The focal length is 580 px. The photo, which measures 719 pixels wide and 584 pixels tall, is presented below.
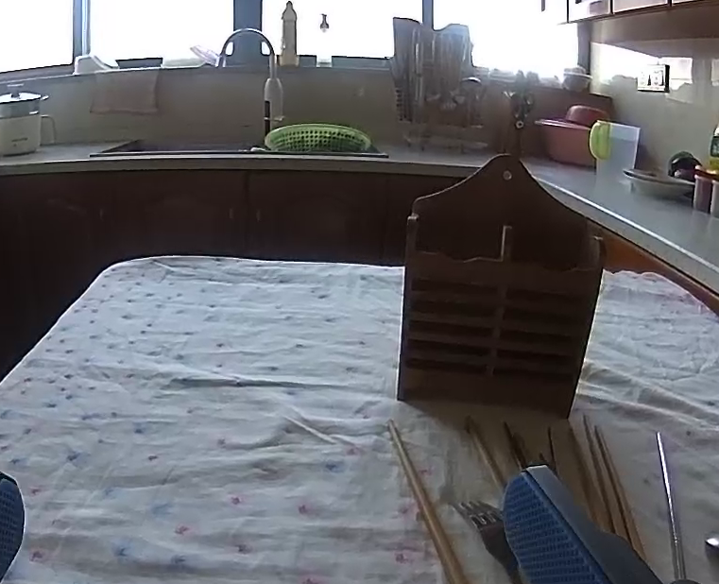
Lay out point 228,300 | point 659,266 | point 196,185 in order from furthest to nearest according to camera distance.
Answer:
point 196,185 > point 659,266 > point 228,300

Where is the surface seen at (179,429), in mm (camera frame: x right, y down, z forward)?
(-109, 86, 349)

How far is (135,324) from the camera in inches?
19.19

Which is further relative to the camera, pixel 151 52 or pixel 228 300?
pixel 151 52

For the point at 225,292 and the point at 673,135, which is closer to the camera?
the point at 225,292

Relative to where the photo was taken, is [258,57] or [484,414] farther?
[258,57]

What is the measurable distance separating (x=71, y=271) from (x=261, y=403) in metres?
1.221

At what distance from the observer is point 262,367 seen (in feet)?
1.433

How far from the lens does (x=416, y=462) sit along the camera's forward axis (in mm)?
341

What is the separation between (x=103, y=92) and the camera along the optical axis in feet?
5.724

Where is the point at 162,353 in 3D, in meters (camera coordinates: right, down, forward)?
(-0.151, 0.049, 0.441)

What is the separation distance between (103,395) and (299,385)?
0.138 metres

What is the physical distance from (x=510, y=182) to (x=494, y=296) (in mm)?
87

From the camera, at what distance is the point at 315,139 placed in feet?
4.846

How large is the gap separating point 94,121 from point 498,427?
1.813 m

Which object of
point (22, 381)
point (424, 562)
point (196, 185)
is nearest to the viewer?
point (424, 562)

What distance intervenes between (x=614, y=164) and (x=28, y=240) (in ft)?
5.519

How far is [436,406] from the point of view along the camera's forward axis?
0.398 metres

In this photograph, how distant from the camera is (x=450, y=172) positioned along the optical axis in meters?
1.361

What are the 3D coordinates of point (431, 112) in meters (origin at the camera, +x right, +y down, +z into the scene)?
(0.239, -0.561, 1.815)

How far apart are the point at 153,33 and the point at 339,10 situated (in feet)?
2.203

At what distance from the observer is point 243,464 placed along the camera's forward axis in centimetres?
32.5

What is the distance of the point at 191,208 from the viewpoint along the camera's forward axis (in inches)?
53.90
